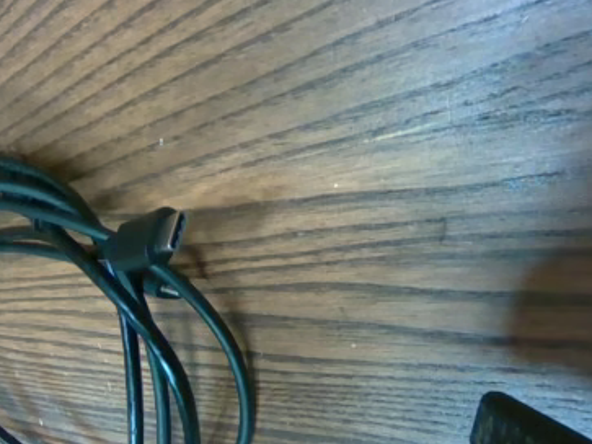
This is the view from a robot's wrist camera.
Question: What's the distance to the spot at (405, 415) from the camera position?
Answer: approx. 13.0 cm

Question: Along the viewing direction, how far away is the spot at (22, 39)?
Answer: approx. 16.8 cm

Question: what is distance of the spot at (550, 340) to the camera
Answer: approx. 11.3 cm

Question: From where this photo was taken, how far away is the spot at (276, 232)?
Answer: approx. 13.7 cm

